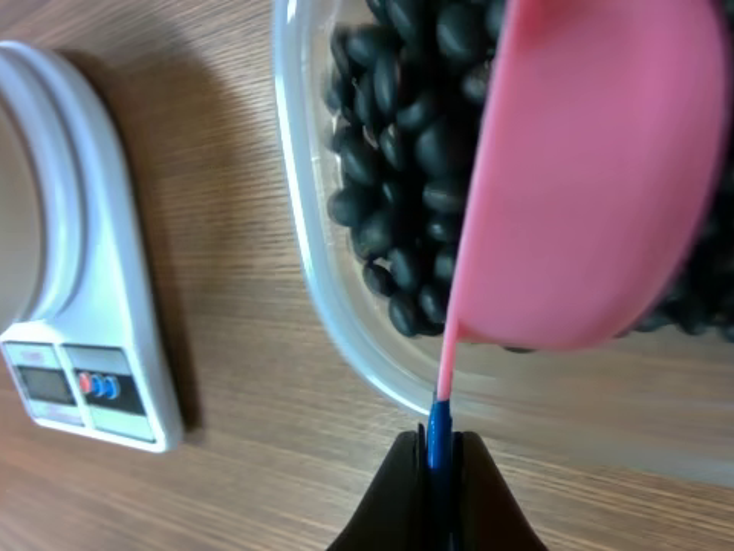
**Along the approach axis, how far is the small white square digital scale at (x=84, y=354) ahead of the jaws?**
I'd say 6.0 inches.

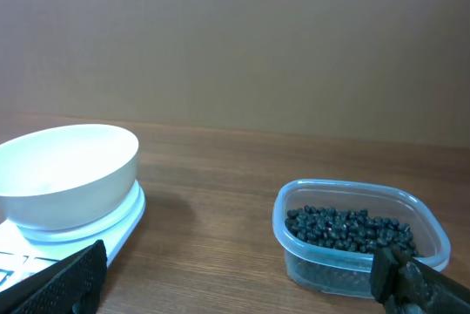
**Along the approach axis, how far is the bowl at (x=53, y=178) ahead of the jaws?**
I'd say 10.1 inches.

